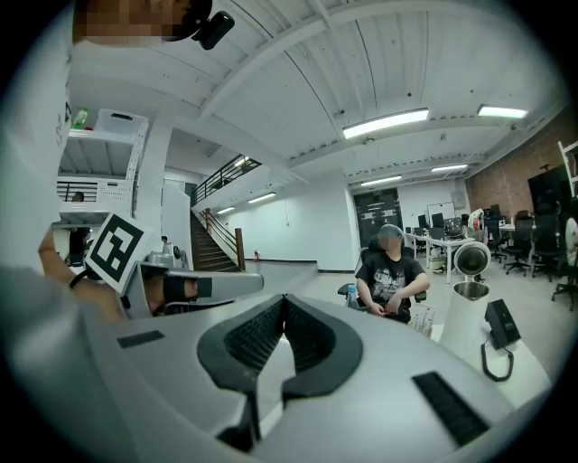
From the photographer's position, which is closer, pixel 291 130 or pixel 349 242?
pixel 291 130

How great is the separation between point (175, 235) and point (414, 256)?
14.662ft

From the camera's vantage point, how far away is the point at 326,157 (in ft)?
8.24

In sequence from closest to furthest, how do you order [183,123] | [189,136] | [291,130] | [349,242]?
[183,123] → [291,130] → [349,242] → [189,136]

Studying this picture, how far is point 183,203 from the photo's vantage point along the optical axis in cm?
272.4

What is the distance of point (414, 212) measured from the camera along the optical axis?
3.70m

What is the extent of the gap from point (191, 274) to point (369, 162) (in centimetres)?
415.8

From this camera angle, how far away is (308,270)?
345.2 centimetres

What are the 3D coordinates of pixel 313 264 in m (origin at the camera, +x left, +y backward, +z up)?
(-0.782, -3.936, -1.051)

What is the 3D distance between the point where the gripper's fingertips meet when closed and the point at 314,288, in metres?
3.03

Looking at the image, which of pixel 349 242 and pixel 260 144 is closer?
pixel 260 144

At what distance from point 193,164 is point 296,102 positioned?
6.69 m

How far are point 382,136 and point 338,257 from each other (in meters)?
2.98

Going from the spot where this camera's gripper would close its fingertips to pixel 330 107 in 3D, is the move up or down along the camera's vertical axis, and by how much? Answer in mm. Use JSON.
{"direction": "up", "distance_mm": 1732}

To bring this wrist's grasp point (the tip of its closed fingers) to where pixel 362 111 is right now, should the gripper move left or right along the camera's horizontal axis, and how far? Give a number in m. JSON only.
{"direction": "right", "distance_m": 0.960}

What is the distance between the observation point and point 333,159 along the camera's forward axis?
297.8cm

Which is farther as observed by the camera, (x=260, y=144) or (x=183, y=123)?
(x=260, y=144)

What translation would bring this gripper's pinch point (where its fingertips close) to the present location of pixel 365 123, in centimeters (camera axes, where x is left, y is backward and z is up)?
(-96.5, -119.1, 135.3)

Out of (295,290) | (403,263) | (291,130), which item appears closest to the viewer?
(403,263)

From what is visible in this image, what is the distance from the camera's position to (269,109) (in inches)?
58.60

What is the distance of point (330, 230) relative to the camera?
3.69m

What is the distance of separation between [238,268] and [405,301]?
395.2cm

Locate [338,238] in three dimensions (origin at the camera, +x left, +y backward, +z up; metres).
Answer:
(-1.379, -3.575, -0.250)

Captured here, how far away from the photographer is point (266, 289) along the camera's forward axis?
2538mm

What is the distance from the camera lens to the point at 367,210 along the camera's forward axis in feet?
15.38

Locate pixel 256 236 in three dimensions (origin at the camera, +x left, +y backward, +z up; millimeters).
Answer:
(1211, -5175, -285)

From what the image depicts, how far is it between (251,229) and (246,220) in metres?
0.48
